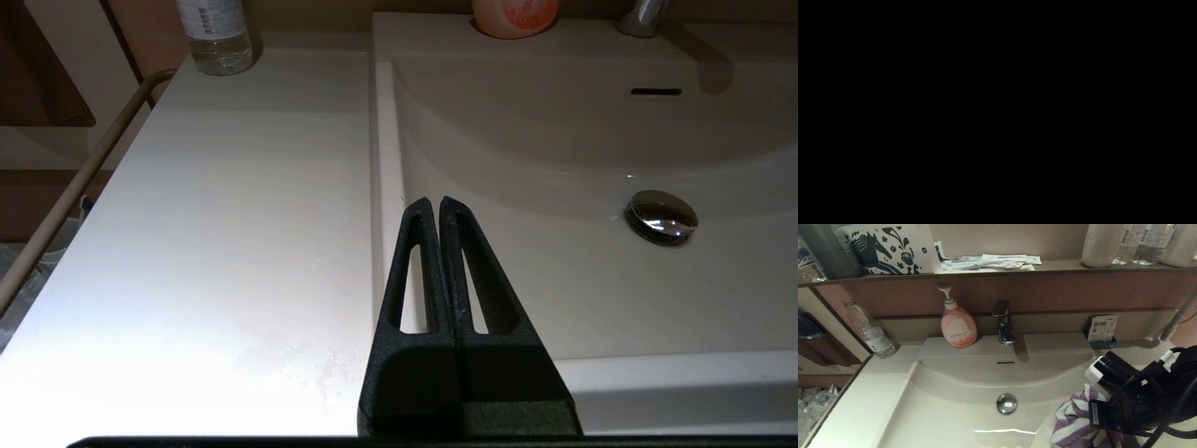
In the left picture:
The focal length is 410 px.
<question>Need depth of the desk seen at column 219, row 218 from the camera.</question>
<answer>Around 33.0 centimetres.</answer>
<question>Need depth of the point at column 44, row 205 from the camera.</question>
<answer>Around 72.2 centimetres.</answer>
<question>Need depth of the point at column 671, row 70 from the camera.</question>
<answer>Around 42.9 centimetres.</answer>
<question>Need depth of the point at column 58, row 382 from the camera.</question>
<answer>Around 24.1 centimetres.</answer>
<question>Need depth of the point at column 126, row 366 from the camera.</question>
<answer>Around 24.9 centimetres.</answer>
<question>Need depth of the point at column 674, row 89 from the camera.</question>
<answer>Around 43.9 centimetres.</answer>
